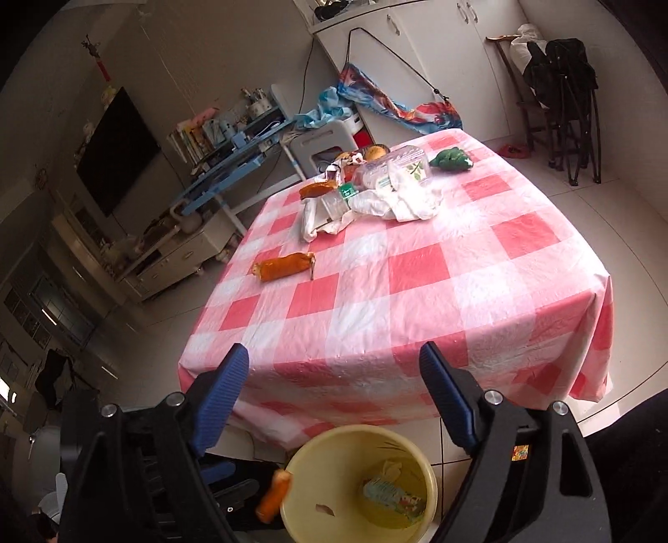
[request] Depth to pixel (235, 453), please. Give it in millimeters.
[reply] The depth is 503 millimeters.
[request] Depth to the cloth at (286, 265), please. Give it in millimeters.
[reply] The depth is 316 millimeters.
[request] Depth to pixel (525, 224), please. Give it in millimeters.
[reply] The depth is 195 millimeters.
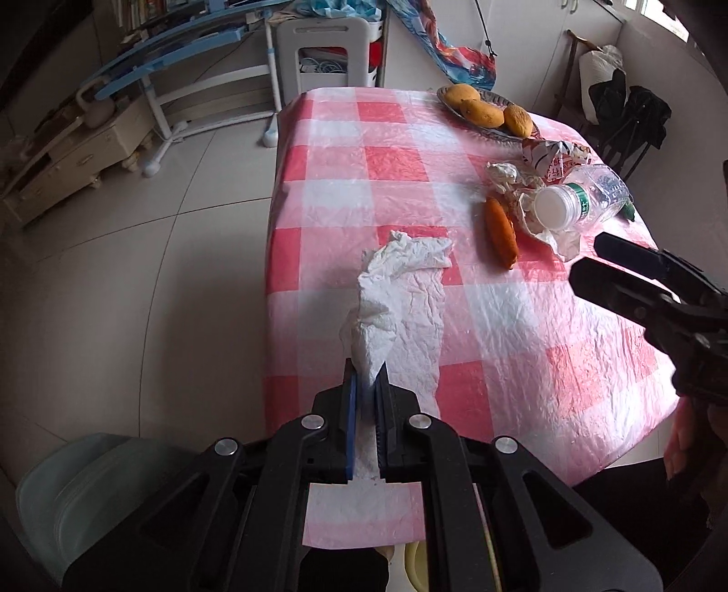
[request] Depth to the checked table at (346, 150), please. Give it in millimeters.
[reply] The depth is 251 millimeters.
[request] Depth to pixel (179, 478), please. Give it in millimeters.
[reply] The depth is 51 millimeters.
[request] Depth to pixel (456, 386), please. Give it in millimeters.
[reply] The depth is 157 millimeters.
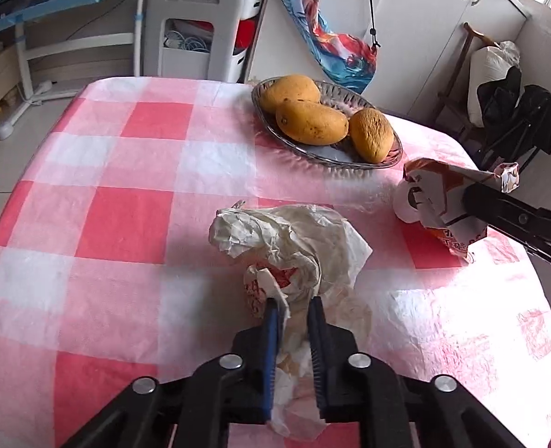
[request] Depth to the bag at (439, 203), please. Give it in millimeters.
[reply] The depth is 163 millimeters.
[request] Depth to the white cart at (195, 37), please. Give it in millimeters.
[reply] The depth is 825 millimeters.
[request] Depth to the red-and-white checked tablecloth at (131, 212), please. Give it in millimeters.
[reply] The depth is 160 millimeters.
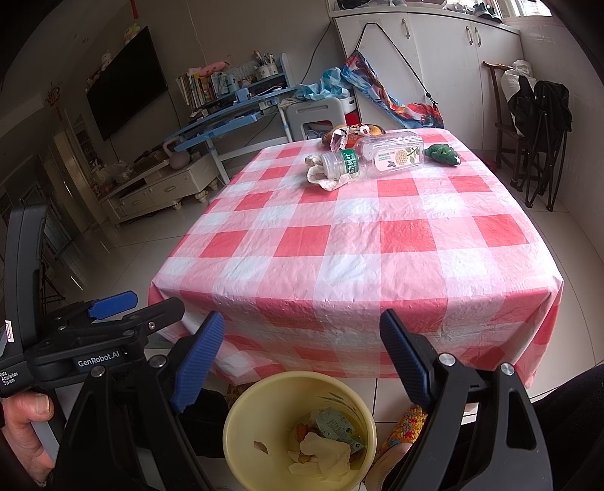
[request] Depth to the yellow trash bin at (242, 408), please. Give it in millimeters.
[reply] The depth is 293 millimeters.
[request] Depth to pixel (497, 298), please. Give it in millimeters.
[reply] The depth is 138 millimeters.
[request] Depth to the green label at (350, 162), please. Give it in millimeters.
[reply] The depth is 314 millimeters.
